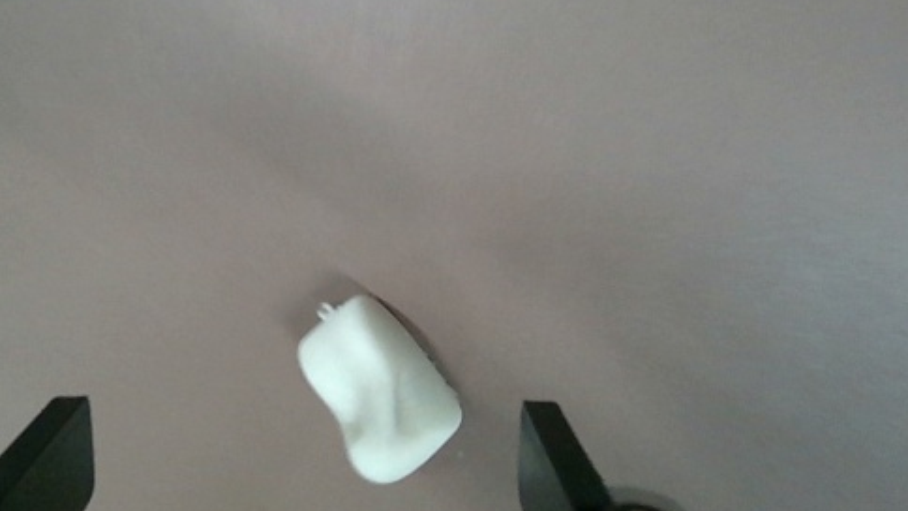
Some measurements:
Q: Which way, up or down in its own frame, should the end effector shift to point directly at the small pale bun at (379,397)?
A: down
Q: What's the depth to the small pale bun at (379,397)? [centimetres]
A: 25.9 cm
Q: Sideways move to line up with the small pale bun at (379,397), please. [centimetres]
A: right by 2.0 cm
